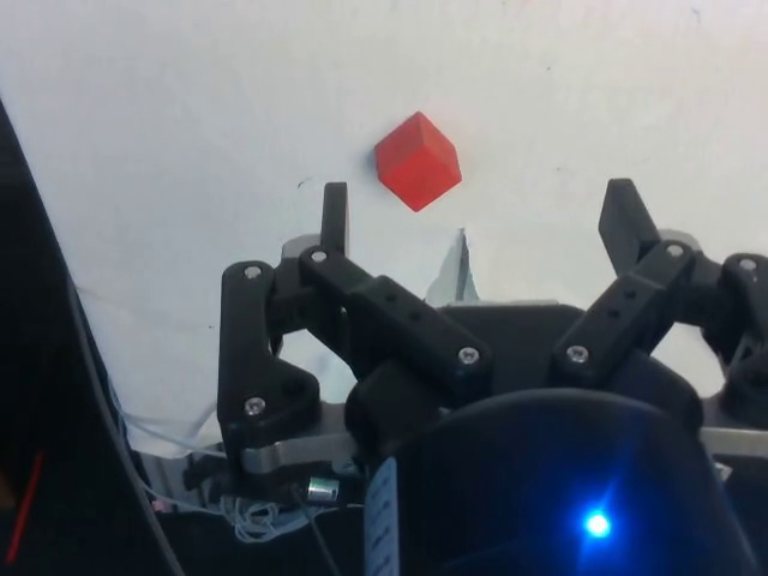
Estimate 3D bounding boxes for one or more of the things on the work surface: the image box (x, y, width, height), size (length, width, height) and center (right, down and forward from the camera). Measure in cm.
red cube: [374, 112, 88, 99], [5.3, 5.1, 5.4], [2.8, -10.8, 60.0] cm

